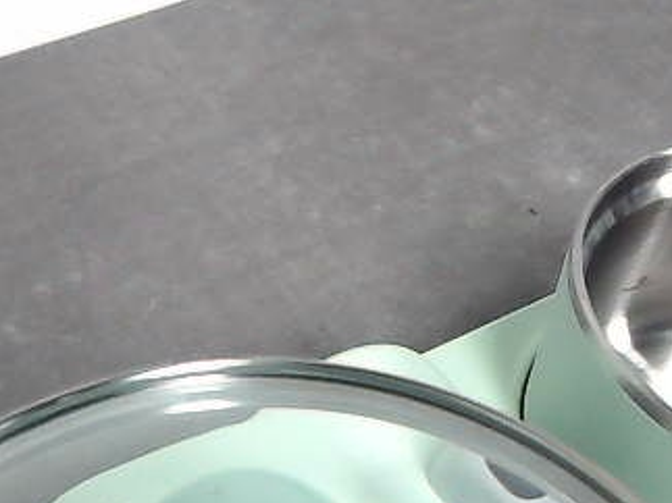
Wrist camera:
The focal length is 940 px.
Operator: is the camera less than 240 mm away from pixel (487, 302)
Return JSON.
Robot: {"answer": false}
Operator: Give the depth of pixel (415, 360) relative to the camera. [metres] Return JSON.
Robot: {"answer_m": 0.359}
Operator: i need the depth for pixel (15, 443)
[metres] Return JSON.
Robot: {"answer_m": 0.173}
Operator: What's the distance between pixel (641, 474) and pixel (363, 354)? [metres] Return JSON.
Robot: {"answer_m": 0.107}
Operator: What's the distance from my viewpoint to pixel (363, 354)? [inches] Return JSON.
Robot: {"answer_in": 14.1}
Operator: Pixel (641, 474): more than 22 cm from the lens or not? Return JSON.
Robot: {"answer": true}
